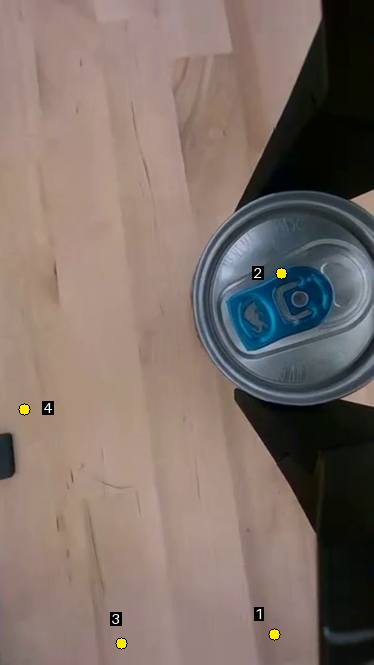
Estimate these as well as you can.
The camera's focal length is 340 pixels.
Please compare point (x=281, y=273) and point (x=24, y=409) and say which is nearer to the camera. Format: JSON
{"estimate": "point (x=281, y=273)"}
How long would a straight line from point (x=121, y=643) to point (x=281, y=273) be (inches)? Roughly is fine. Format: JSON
{"estimate_in": 9}
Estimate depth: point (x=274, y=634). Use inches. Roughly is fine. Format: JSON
{"estimate_in": 8}
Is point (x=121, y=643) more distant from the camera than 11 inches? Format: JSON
{"estimate": false}
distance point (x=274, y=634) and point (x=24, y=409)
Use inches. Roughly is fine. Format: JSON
{"estimate_in": 8}
